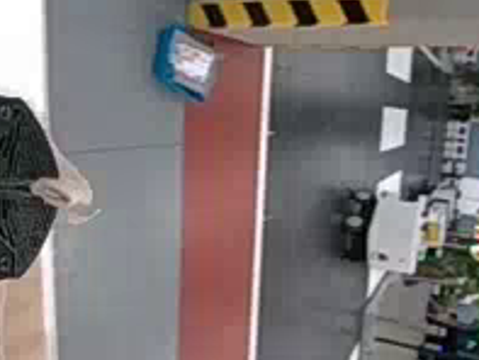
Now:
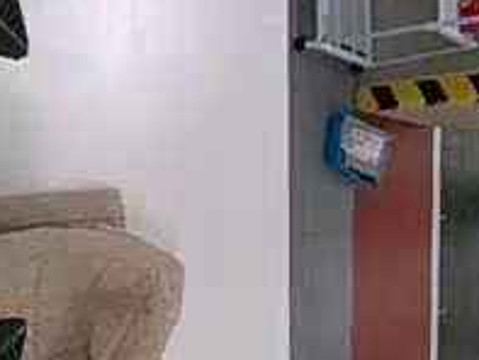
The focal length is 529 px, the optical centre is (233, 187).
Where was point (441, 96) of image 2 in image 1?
[264, 18]
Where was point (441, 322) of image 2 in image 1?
[266, 227]
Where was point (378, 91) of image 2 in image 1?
[208, 8]
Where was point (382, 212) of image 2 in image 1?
[212, 127]
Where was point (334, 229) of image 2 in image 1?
[163, 143]
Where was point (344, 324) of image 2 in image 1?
[172, 231]
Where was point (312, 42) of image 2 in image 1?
out of view
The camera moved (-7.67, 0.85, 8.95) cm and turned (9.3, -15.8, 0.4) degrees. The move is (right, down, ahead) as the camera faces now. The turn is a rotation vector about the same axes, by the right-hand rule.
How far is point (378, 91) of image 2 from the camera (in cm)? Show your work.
Same point in image 1: (208, 8)
Lens distortion: small
Without the rotation = (208, 8) rotated by (-9.3, 15.8, -0.4) degrees = (353, 96)
Shift in x = 353 - 378 = -25 px
Pixels from centre = 353 - 233 = 120 px
Depth = (focal length · move right - pixels from centre · move ahead) / shift = (529 · (-7.67) - 120 · 8.95) / (-25) = (-4057.43 - 1074) / (-25) = -5131.43 / (-25) = 205.3 cm
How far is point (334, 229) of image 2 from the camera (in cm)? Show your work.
Same point in image 1: (163, 143)
Lens distortion: small
Without the rotation = (163, 143) rotated by (-9.3, 15.8, -0.4) degrees = (310, 230)
Shift in x = 310 - 334 = -24 px
Pixels from centre = 310 - 233 = 77 px
Depth = (focal length · move right - pixels from centre · move ahead) / shift = (529 · (-7.67) - 77 · 8.95) / (-24) = (-4057.43 - 689.15) / (-24) = -4746.58 / (-24) = 197.8 cm
